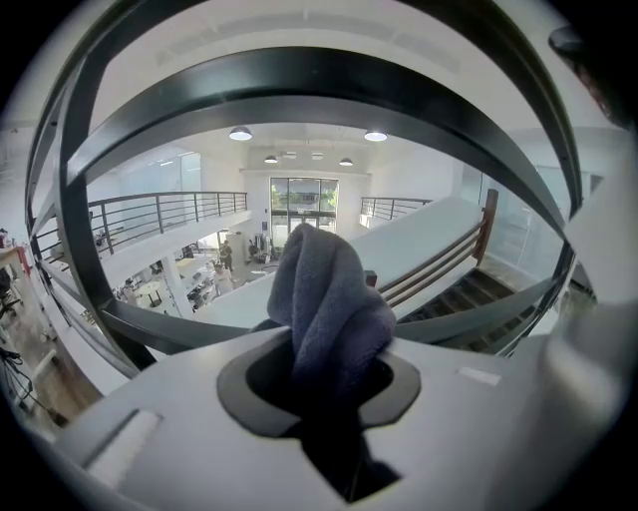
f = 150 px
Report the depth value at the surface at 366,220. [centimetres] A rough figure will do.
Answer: 560
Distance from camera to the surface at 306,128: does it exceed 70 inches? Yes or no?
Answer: Yes
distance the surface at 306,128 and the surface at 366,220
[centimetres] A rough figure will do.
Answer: 380
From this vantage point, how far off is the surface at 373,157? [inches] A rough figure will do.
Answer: 187
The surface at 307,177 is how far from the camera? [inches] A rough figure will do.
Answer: 231
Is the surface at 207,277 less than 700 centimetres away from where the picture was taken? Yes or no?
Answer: Yes
